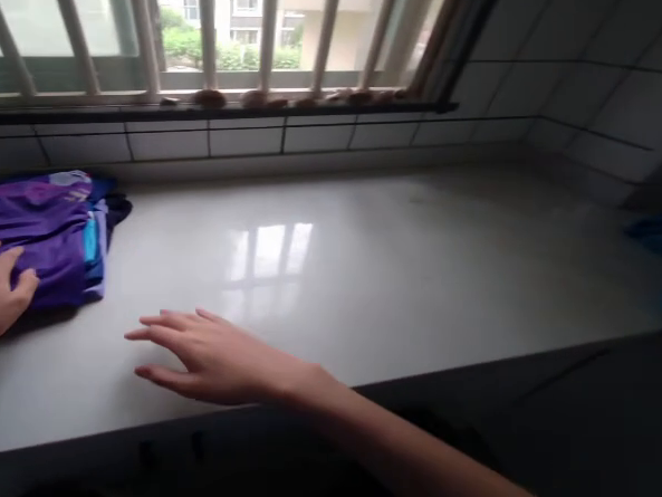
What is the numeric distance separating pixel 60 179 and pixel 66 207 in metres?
0.092

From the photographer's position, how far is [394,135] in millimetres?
767

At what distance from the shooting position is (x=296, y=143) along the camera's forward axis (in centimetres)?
69.0

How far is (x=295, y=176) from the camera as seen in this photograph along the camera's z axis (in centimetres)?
71.8

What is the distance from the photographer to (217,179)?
0.669 metres

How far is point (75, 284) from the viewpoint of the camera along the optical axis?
374 millimetres

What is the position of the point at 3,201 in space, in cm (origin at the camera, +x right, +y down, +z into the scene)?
(-44.4, -7.8, 39.0)

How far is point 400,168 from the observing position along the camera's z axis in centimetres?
78.7

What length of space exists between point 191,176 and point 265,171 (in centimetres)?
15.4

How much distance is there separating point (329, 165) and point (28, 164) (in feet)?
1.925

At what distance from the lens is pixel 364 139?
29.38 inches

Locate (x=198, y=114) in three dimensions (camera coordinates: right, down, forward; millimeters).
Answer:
(-229, -312, 551)

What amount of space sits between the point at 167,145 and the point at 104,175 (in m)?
0.143

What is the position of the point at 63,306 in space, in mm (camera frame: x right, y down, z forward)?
(-305, 93, 367)

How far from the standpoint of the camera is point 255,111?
0.591m

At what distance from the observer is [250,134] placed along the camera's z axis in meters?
0.631
